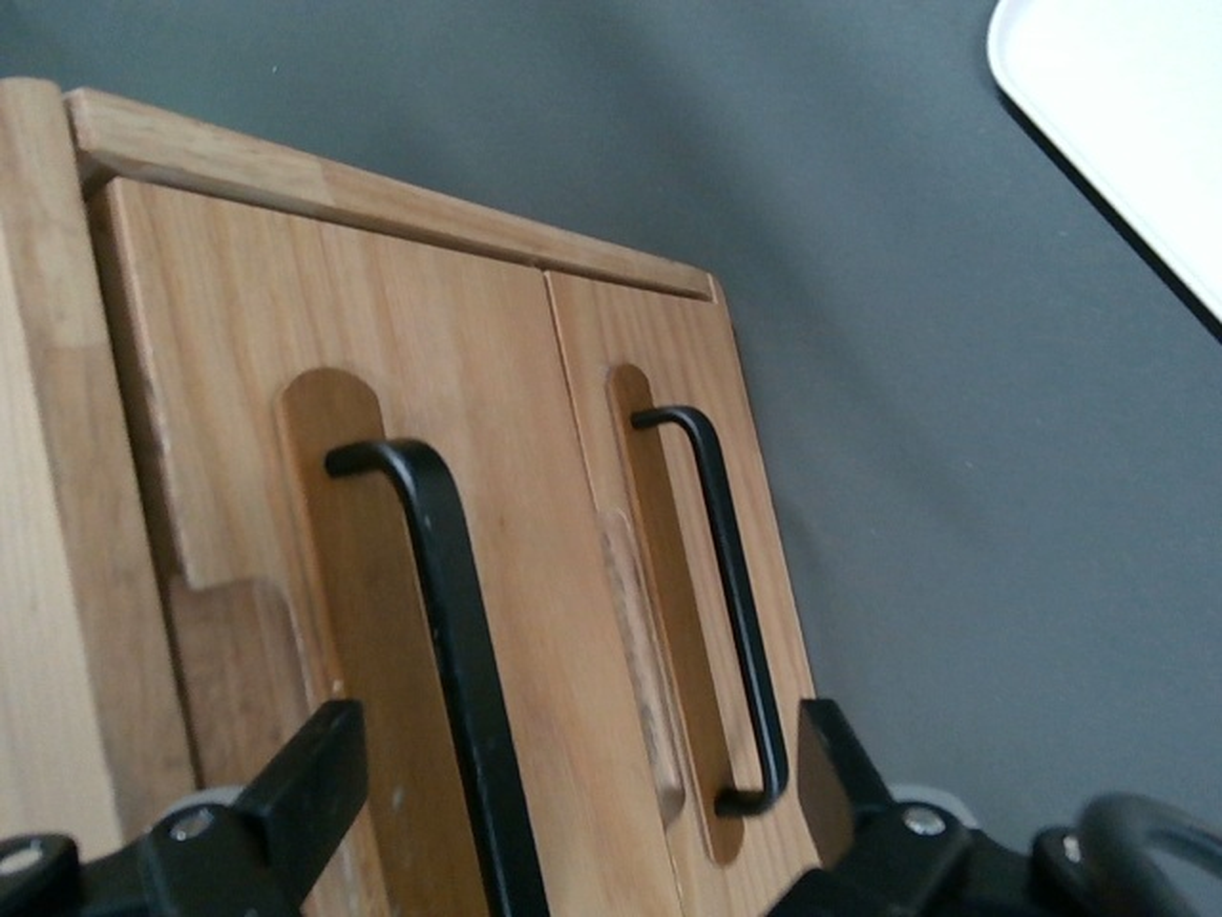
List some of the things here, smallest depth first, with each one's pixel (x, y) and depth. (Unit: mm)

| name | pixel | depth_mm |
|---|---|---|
| wooden cabinet | [193, 314] | 152 |
| white tray | [1129, 92] | 310 |

